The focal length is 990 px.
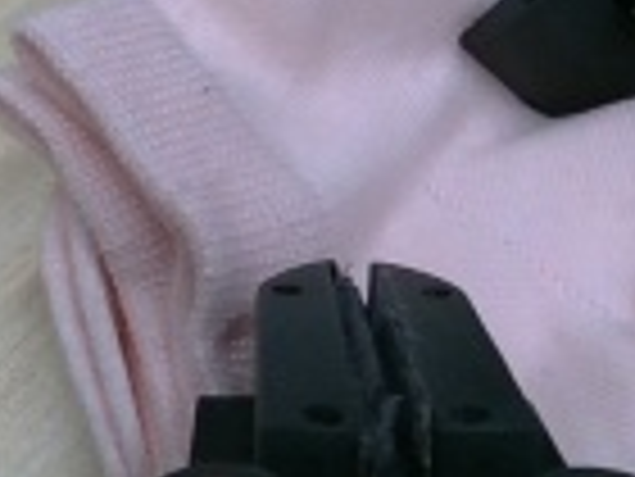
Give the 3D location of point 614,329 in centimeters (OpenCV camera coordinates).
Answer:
(3.3, 1.0, 11.1)

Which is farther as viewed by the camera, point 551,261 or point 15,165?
point 15,165

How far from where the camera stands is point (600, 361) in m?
0.11

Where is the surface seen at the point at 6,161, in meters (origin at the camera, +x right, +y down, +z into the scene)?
(-0.045, -0.011, 0.142)

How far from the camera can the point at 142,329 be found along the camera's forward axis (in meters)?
0.10

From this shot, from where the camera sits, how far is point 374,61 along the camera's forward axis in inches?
4.95

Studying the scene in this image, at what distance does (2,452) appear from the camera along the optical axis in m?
0.12

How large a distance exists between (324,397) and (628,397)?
50 mm

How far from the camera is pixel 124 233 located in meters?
0.10

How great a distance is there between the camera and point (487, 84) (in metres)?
0.13

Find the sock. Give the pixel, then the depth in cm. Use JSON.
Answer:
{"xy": [374, 115], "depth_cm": 12.2}

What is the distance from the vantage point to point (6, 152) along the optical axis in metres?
0.14

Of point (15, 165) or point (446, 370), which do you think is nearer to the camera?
point (446, 370)

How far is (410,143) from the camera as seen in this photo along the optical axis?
122 mm

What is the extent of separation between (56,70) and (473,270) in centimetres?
5.1
